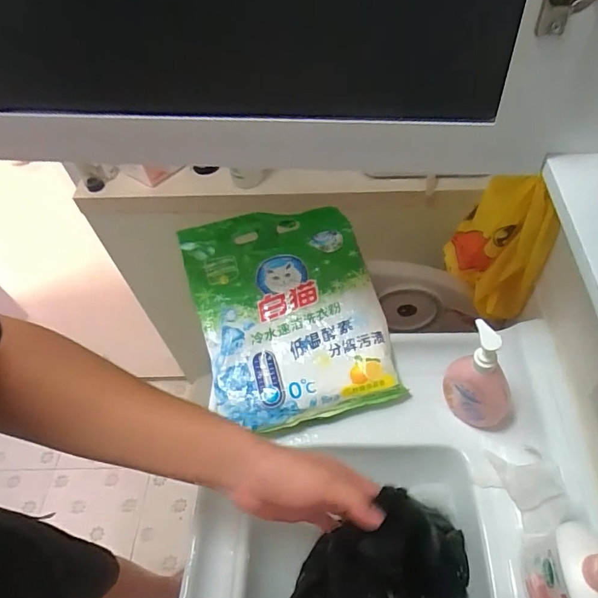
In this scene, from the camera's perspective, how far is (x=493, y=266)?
2.280ft

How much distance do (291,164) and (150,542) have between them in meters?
1.230

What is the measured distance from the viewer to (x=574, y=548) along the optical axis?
410 millimetres

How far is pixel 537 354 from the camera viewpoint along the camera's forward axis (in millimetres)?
608

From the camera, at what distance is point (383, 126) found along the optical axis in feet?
1.276

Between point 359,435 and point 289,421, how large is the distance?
9.8 centimetres

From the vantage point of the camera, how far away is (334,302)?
0.670 meters

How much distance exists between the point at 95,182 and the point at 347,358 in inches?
23.02

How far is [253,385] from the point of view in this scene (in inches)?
24.50

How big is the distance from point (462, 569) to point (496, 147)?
1.638 ft

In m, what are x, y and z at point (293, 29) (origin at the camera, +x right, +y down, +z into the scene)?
(-0.001, -0.124, 0.218)

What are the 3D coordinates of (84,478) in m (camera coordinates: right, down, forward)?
(-0.632, 0.539, 1.427)

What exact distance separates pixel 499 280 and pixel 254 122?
0.482 m

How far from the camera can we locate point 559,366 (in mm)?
580

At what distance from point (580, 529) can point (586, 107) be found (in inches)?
15.35

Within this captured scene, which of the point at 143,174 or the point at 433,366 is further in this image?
the point at 143,174

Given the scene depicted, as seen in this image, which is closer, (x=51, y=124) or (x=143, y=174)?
(x=51, y=124)

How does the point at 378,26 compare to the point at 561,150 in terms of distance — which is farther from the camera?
the point at 561,150

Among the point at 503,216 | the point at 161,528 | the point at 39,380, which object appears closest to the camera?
the point at 39,380

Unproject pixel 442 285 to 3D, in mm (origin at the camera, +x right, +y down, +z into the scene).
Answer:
(236, -21, 732)

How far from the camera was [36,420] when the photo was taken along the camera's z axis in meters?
0.390

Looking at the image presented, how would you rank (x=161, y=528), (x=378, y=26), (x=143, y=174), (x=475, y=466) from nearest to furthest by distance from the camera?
(x=378, y=26), (x=475, y=466), (x=143, y=174), (x=161, y=528)

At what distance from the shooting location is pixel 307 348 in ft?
2.115
